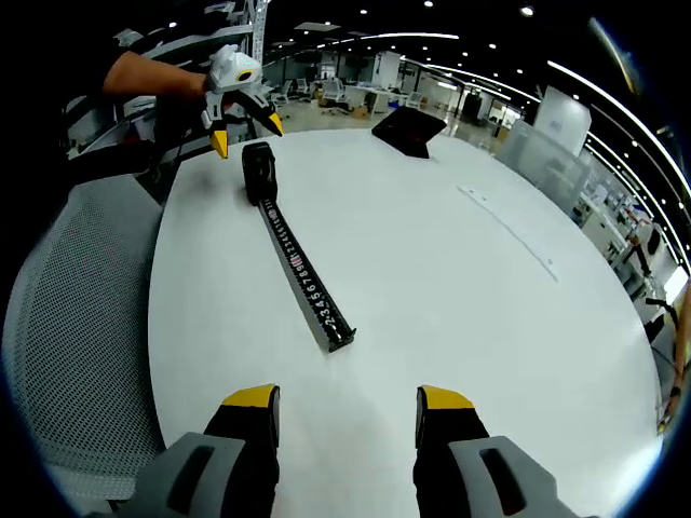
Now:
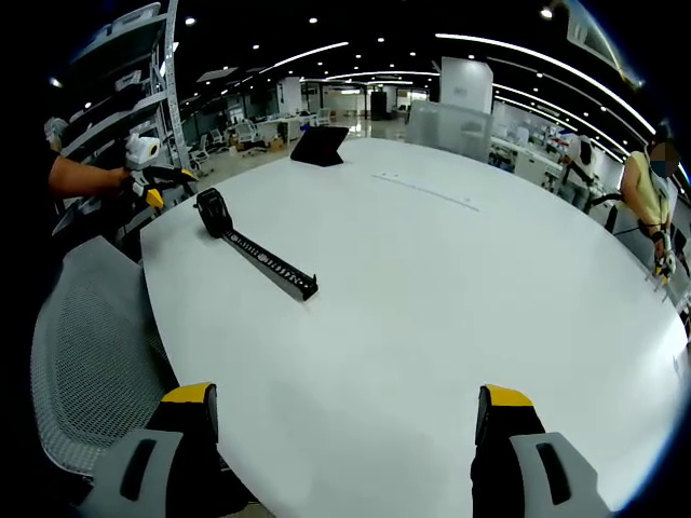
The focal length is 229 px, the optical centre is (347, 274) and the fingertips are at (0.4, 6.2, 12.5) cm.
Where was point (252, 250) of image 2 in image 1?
[286, 244]
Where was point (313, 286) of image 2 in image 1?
[348, 339]
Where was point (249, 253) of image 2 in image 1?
[283, 246]
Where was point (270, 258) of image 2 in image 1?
[305, 267]
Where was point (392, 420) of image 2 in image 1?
out of view
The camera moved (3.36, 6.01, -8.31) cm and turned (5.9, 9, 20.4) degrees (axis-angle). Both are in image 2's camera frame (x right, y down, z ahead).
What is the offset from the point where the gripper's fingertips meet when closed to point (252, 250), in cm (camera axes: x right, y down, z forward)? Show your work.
Match in image 1: (286, 244)
Lens distortion: small
Corrected for the turn = (286, 244) rotated by (-5.9, -9, -20.4) degrees = (244, 297)
Parallax in y = 297 - 250 = 47 px
Pixels from centre = 297 - 274 = 23 px
Depth = (focal length * move down - pixels from centre * move ahead) / parallax = (229 * 6.01 - 23 * (-8.31)) / 47 = (1376.29 - (-191.13)) / 47 = 1567.42 / 47 = 33.3 cm
Right of the camera ~ -14.9 cm
Down from the camera ~ -3.7 cm
Offset = (right, down, depth) - fingertips = (-14.9, -3.7, 33.3) - (0.4, 6.2, 12.5) = (-15.3, -9.9, 20.8) cm
Between the fingers? no
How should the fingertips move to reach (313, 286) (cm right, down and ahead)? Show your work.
Match in image 1: (348, 339)
Lens distortion: small
Corrected for the turn = (348, 339) rotated by (-5.9, -9, -20.4) degrees = (340, 367)
Parallax in y = 367 - 286 = 81 px
Pixels from centre = 367 - 274 = 93 px
Depth = (focal length * move down - pixels from centre * move ahead) / parallax = (229 * 6.01 - 93 * (-8.31)) / 81 = (1376.29 - (-772.83)) / 81 = 2149.12 / 81 = 26.5 cm
Right of the camera = (x - centre x) * depth / focal length = (313 - 347) * 26.5 / 229 = -3.9 cm
Down from the camera = (y - centre y) * depth / focal length = (286 - 274) * 26.5 / 229 = 1.4 cm
Offset = (right, down, depth) - fingertips = (-3.9, 1.4, 26.5) - (0.4, 6.2, 12.5) = (-4.3, -4.8, 14.0) cm
Between the fingers? no
